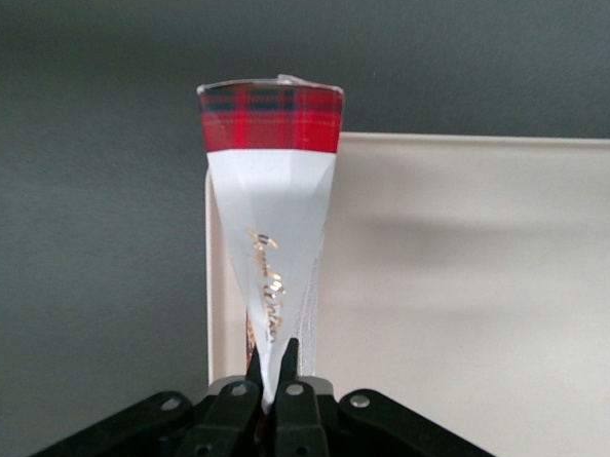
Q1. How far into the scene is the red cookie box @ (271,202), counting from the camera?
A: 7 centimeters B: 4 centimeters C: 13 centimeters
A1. C: 13 centimeters

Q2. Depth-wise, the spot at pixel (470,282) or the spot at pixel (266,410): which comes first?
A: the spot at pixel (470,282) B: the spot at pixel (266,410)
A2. B: the spot at pixel (266,410)

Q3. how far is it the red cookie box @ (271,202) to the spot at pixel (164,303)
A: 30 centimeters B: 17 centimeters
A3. B: 17 centimeters

